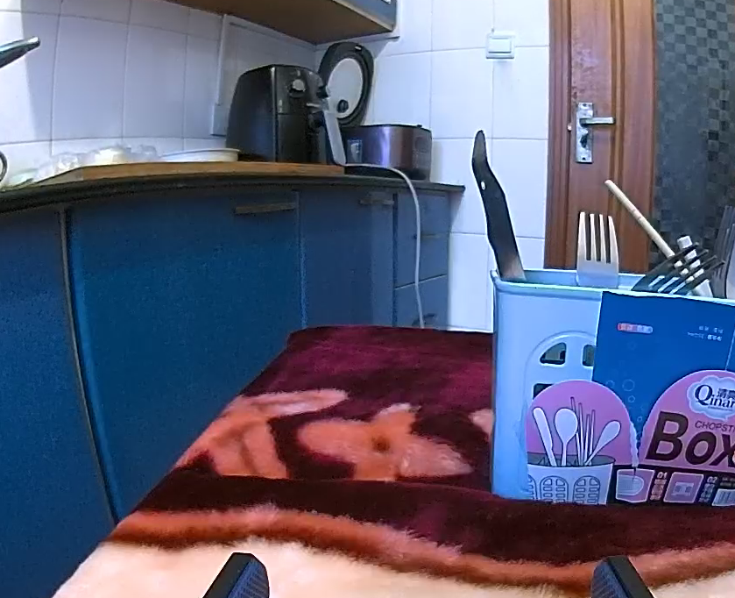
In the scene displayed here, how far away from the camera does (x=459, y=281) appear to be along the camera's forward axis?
166.8 cm

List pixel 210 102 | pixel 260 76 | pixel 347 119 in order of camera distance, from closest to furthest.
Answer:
pixel 260 76, pixel 210 102, pixel 347 119

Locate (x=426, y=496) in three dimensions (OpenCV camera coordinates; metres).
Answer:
(0.028, 0.096, 0.249)

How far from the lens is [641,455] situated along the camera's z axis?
225 millimetres

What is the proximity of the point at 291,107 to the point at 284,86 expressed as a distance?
55mm

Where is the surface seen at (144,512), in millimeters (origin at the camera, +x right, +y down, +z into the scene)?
(-116, 101, 243)

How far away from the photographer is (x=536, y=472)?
24.5 cm

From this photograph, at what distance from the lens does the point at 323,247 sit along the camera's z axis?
1046mm

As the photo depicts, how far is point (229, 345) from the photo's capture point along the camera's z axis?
82.7 cm

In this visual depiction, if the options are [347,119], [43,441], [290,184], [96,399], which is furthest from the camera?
[347,119]

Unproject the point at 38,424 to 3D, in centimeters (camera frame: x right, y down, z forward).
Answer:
(-38.8, 12.1, 53.5)

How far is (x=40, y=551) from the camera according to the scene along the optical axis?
20.41 inches

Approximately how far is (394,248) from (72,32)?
3.102ft

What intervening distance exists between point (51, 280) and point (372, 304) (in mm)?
786

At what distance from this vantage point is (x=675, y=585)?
0.540 ft

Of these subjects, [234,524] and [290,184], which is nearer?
[234,524]

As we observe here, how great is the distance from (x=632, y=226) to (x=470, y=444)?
1.295 m

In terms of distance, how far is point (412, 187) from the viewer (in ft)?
4.122

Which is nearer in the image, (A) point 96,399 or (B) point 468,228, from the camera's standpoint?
(A) point 96,399

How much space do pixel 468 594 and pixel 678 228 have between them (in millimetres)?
1440

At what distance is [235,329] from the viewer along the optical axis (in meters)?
0.838

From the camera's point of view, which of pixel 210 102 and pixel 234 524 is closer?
pixel 234 524

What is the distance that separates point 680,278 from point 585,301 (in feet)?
0.307
